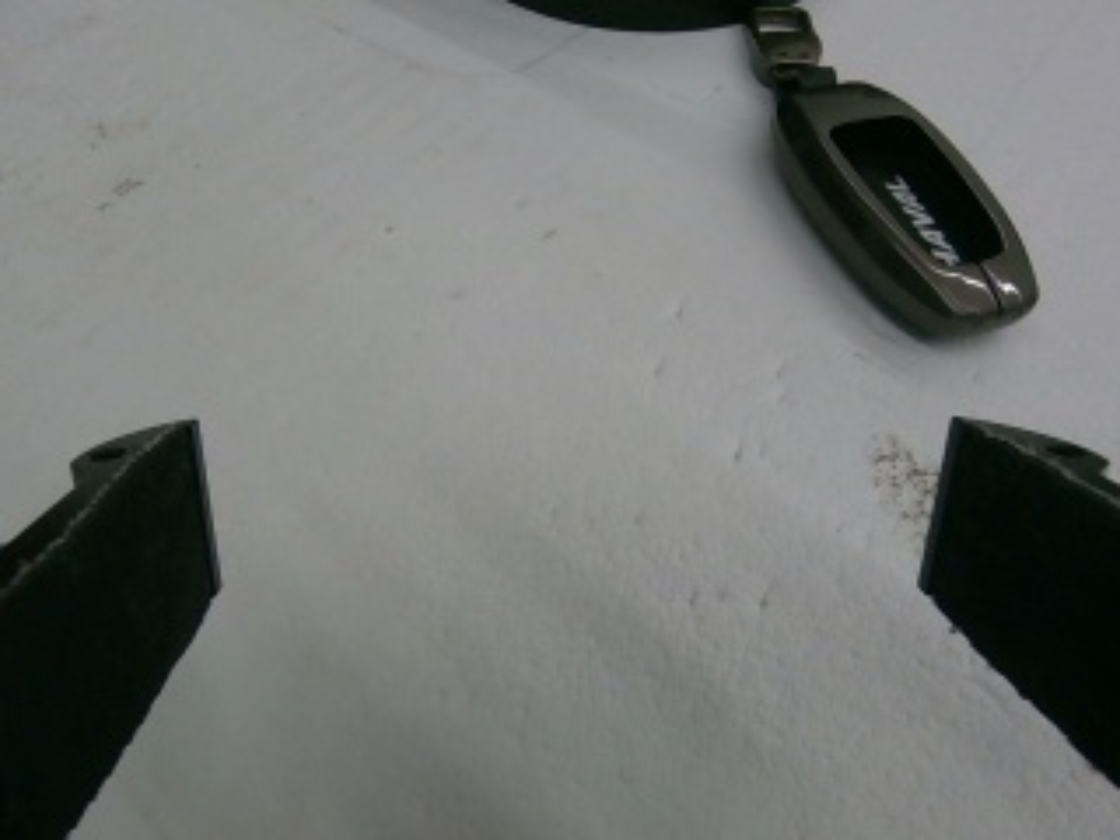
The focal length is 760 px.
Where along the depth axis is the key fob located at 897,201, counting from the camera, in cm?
19.6 cm
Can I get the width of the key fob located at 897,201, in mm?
40 mm
